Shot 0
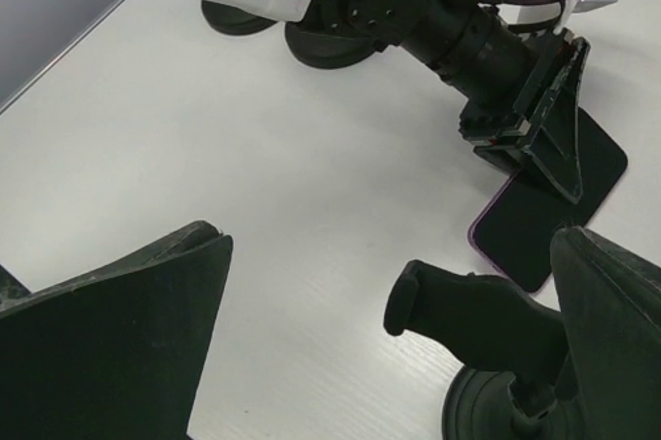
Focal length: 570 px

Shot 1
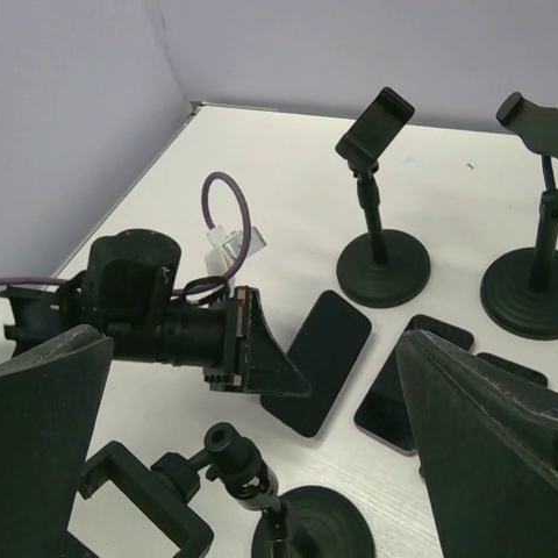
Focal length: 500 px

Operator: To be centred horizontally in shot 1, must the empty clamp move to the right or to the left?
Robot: right
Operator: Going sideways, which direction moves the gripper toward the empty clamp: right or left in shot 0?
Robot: right
